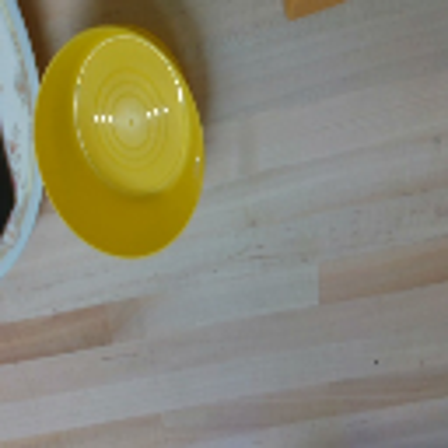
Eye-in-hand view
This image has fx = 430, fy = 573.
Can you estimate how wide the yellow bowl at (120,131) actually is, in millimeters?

112 mm.

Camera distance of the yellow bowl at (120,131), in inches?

12.7 in.

